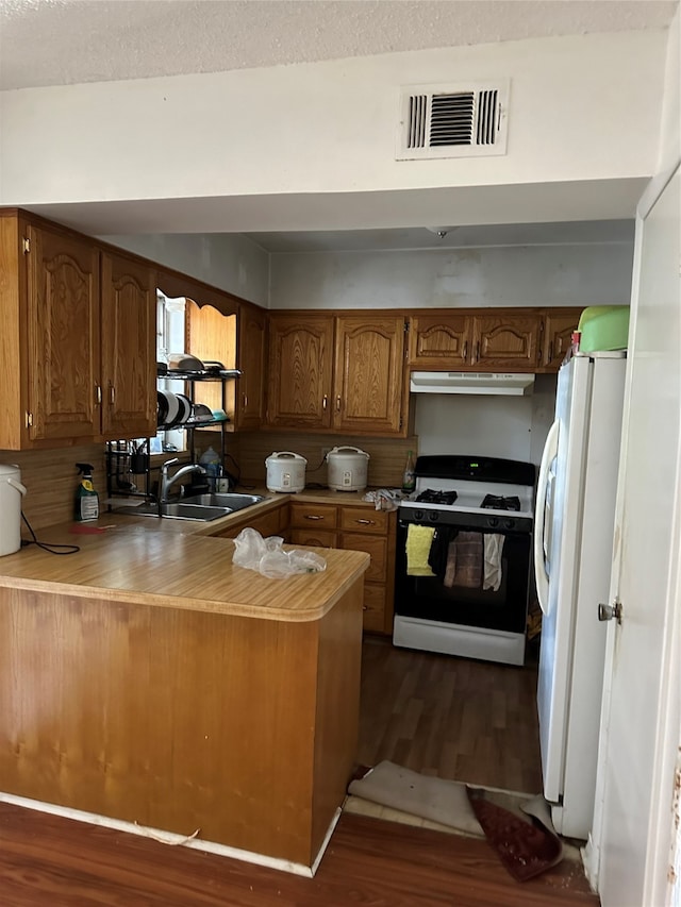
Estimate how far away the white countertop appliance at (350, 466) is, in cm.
398.6
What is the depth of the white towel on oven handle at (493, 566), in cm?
336.7
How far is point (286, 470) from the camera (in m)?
3.885
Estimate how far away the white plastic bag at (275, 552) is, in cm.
204.3
